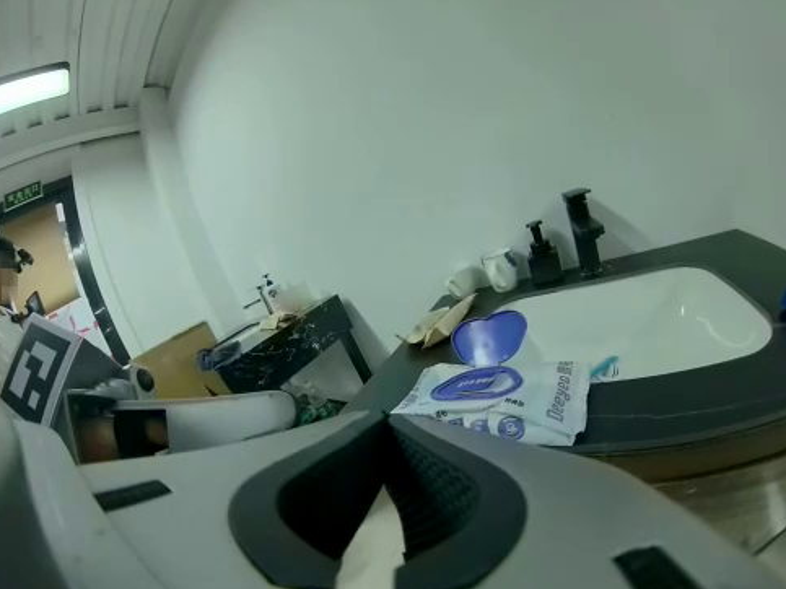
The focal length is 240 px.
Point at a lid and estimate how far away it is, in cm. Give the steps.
Position in the image: (490, 337)
Edges: (454, 352), (526, 329)
Span in the image = sqrt((526 - 454)**2 + (352 - 329)**2) = 76 px
True span ~ 10.5 cm
Depth = focal length * true span / span in the image = 240 * 10.5 / 76 = 33.2 cm
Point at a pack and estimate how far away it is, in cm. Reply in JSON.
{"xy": [503, 399], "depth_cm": 21.2}
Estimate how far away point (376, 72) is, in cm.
53.5
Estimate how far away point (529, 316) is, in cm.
50.2
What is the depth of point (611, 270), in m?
0.422
